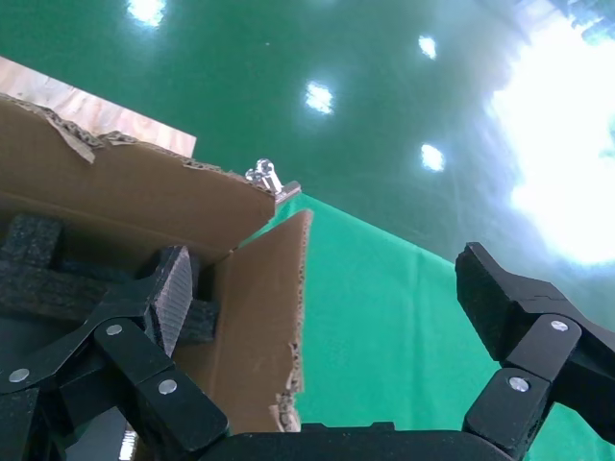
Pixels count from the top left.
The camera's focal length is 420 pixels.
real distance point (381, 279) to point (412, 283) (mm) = 59
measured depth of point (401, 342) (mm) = 616
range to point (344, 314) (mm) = 591
